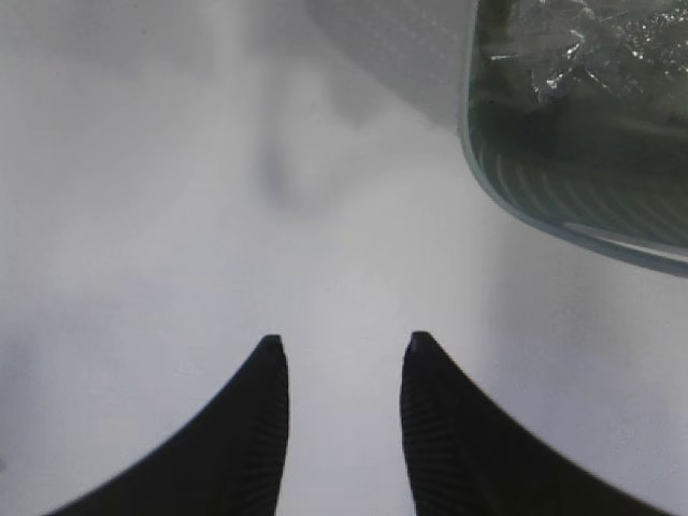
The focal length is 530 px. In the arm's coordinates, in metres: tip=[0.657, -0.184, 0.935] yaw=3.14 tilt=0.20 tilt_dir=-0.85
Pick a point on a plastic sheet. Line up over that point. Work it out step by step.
Plastic sheet: pixel (559, 44)
Spot straight below the gripper: (374, 214)
Gap right in the picture ≈ 0.069 m
Gap up in the picture ≈ 0.074 m
Picture right, in the arm's axes = (cos(yaw), sin(yaw)) = (cos(3.14), sin(3.14)) = (-1.000, 0.002)
Picture up, in the arm's axes = (-sin(yaw), cos(yaw)) = (-0.002, -1.000)
Move = gap right * picture right + gap up * picture up = 0.069 * (-1.000, 0.002) + 0.074 * (-0.002, -1.000) = (-0.069, -0.074) m
Target = tip + move = (0.657, -0.184) + (-0.069, -0.074) = (0.588, -0.258) m
Distance to move = sqrt((-0.069)^2 + (-0.074)^2) = 0.101 m
Lined up before moving (within 0.02 m)? 0.101 >= 0.02, so no
